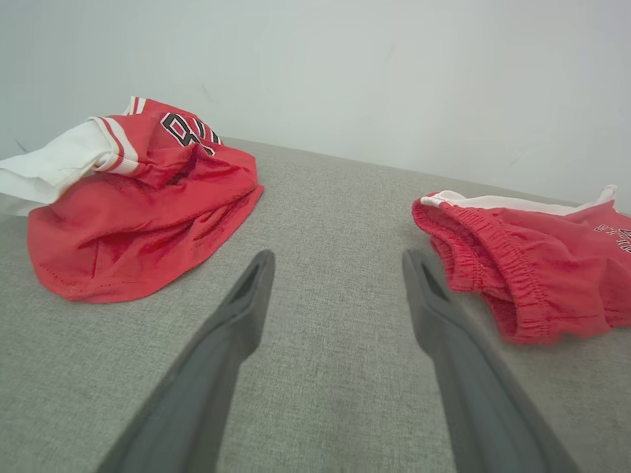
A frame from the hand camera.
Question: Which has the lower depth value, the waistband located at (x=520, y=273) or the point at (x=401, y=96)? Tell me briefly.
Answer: Going with the waistband located at (x=520, y=273).

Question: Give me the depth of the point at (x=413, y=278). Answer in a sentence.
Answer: It's roughly 0.094 meters from the lens.

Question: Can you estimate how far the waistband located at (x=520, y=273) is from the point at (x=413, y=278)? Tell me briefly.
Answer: Roughly 0.142 meters in a straight line.

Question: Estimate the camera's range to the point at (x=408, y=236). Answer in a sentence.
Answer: The point at (x=408, y=236) sits about 0.287 meters away.

